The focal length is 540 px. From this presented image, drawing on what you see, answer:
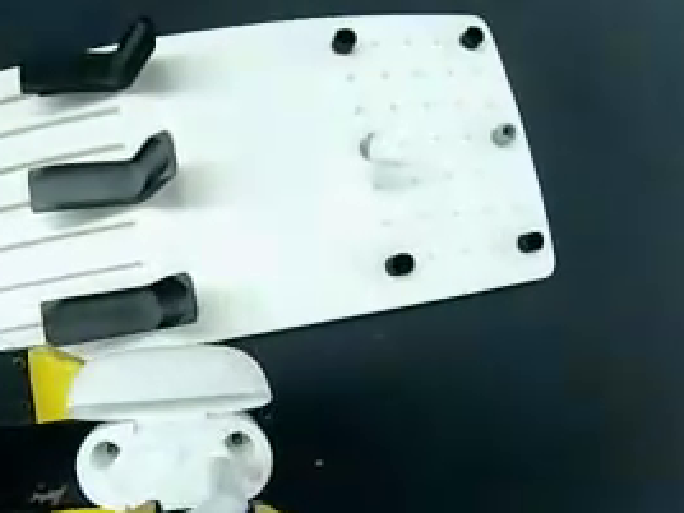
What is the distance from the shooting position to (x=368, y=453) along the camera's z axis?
0.857 feet

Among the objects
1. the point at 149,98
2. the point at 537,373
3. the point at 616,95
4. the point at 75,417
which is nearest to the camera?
the point at 75,417

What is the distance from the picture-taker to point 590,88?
0.330 metres

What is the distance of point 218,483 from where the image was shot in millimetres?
125

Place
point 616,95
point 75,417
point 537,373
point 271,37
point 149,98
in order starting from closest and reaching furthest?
1. point 75,417
2. point 149,98
3. point 271,37
4. point 537,373
5. point 616,95

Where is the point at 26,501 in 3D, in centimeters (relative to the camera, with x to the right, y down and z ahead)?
(-8.4, 6.8, 11.8)

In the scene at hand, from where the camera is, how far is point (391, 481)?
263 millimetres

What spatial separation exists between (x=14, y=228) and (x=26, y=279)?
0.027m

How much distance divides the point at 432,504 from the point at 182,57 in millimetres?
269

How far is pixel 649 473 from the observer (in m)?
0.312

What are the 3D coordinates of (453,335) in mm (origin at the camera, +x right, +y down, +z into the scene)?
(60, 40, 280)

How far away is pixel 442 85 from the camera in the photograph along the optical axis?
289 mm

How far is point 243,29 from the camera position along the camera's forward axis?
26.5cm

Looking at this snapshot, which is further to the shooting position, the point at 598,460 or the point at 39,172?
the point at 598,460

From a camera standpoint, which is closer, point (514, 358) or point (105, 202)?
point (105, 202)

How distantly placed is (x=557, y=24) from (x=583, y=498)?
30.7cm

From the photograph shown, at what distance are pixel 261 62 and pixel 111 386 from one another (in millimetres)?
199

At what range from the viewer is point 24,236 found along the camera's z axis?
0.224 meters

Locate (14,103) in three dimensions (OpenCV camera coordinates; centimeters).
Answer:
(-16.3, -8.4, 23.1)

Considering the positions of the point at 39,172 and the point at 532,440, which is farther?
the point at 532,440

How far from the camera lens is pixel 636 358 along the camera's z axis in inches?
12.35

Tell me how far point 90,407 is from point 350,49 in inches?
8.94

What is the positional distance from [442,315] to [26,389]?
20.9 centimetres
